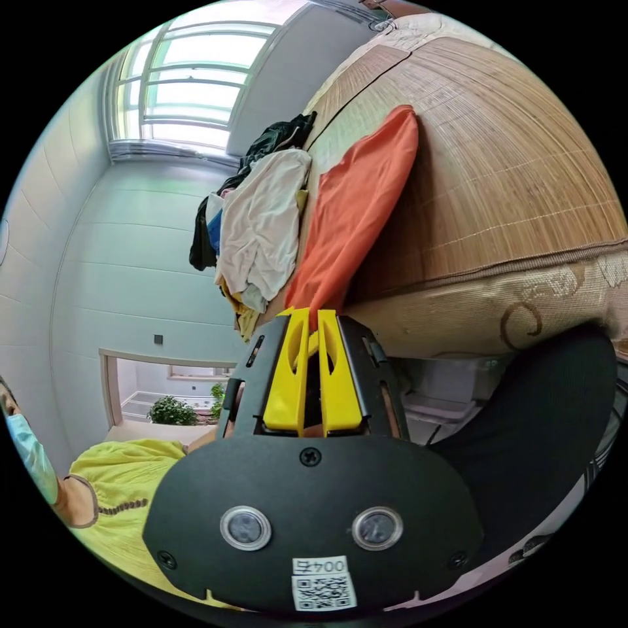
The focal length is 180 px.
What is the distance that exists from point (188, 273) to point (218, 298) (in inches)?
19.04

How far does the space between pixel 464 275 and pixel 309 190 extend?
58.5cm

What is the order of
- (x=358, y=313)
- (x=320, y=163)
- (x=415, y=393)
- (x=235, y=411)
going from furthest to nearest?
1. (x=415, y=393)
2. (x=320, y=163)
3. (x=358, y=313)
4. (x=235, y=411)

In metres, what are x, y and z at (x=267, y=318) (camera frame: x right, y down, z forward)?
(-0.178, -0.007, 0.732)

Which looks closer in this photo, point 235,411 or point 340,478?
point 340,478

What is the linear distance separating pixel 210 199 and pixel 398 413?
3.328 feet

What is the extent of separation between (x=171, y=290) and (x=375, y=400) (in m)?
2.372

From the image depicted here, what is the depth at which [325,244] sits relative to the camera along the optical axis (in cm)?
37.1

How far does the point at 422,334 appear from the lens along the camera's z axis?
212mm

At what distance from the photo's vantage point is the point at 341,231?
0.325 metres

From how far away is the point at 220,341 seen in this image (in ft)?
6.627

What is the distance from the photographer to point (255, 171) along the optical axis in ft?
1.960

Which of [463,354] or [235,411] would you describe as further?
[463,354]

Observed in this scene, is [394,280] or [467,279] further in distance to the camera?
[394,280]

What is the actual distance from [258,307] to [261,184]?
1.663 feet

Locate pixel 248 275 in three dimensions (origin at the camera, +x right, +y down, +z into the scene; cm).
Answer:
(-25.6, -18.3, 71.2)

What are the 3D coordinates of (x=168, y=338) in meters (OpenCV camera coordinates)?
(-1.619, 0.210, 1.697)

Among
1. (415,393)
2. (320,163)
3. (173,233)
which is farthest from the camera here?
(173,233)

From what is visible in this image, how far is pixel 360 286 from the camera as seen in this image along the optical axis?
0.925 ft

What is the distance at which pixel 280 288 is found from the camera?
614 mm

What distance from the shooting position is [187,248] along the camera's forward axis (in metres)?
1.844

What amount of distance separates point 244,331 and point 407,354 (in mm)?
870

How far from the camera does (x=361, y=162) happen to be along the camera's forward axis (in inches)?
11.38
